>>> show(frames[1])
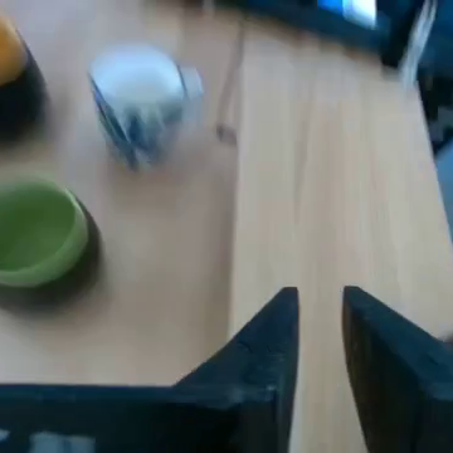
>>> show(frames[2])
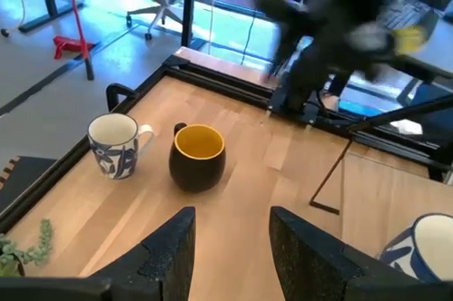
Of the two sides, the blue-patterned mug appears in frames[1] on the left.
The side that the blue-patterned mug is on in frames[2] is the right.
